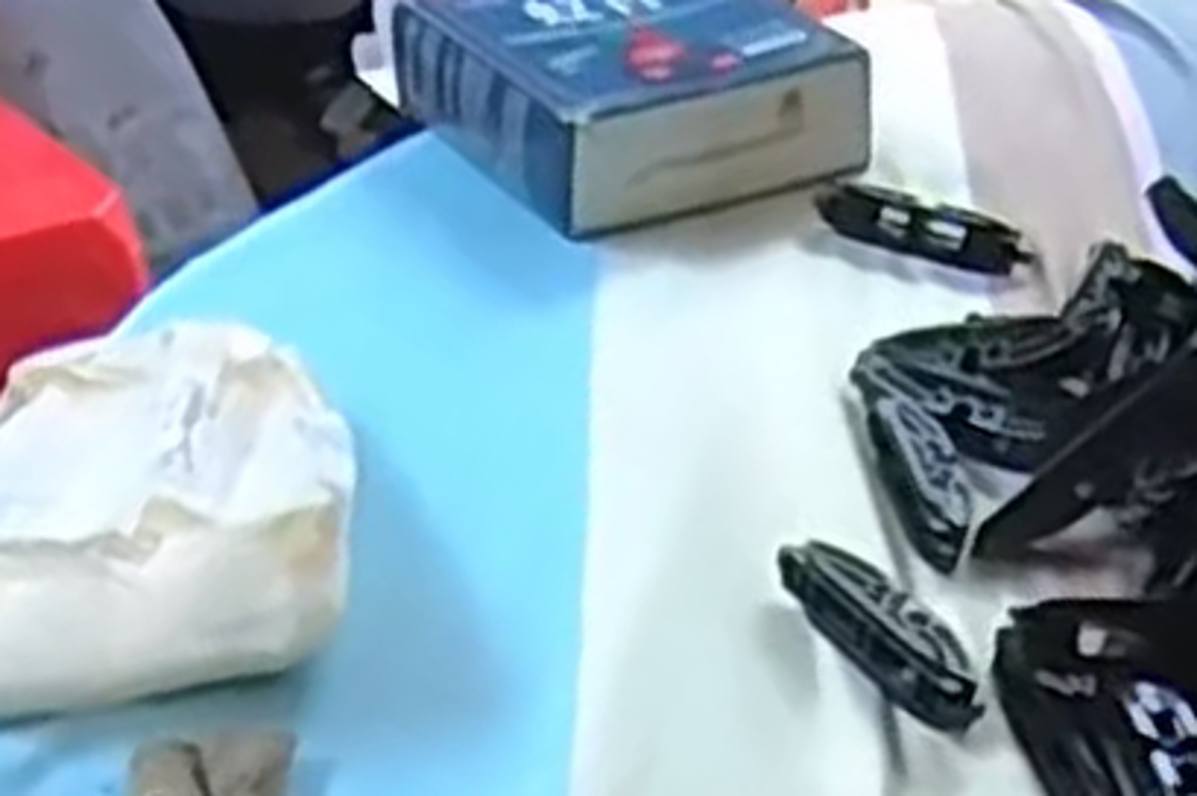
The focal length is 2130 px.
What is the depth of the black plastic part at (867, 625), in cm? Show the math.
Endpoints: (792, 543), (975, 723)
Physical size ≈ 6.8 cm
Apparent size = sqrt((975 - 792)^2 + (723 - 543)^2) = 257 px
Distance = focal length * physical size / apparent size = 2130 * 6.8 / 257 = 56.4 cm
